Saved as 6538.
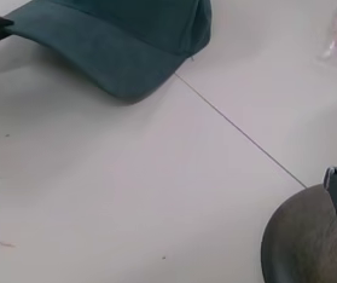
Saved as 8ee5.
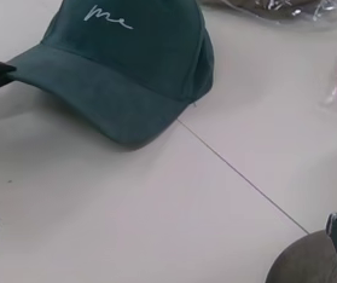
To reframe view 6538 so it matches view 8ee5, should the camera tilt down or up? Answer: up
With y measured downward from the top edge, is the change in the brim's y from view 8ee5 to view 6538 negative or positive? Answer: negative
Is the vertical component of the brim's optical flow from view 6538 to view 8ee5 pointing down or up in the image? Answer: down
